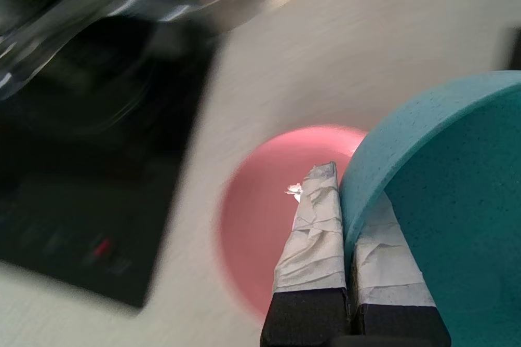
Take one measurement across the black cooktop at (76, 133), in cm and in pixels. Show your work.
Real span: about 28.4 cm
Edge pixels: (38, 271), (108, 21)
Span in pixels = sqrt((108 - 38)^2 + (271 - 21)^2) = 260 px
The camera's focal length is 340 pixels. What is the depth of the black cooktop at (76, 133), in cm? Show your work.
Distance from the camera = focal length * real span / span in pixels = 340 * 28.4 / 260 = 37.1 cm
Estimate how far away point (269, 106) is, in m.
0.359
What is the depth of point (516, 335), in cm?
16.6
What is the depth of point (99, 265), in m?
0.360
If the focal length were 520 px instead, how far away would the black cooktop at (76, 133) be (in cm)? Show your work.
Distance from the camera = focal length * real span / span in pixels = 520 * 28.4 / 260 = 56.8 cm
